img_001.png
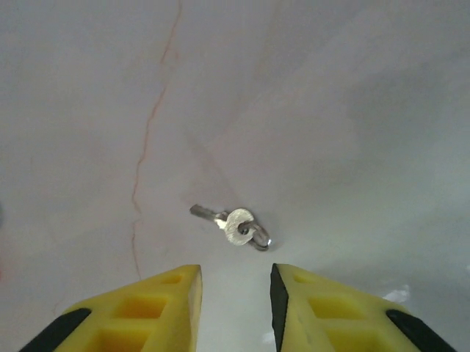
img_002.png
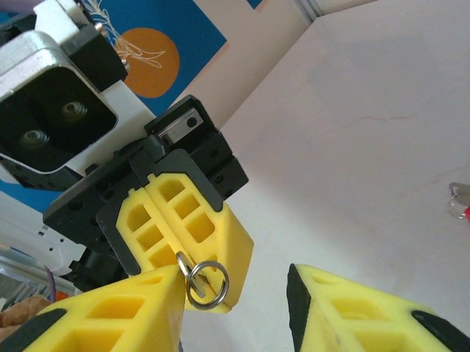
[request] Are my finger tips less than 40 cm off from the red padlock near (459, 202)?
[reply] yep
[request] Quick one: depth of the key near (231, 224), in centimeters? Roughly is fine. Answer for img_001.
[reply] around 13 cm
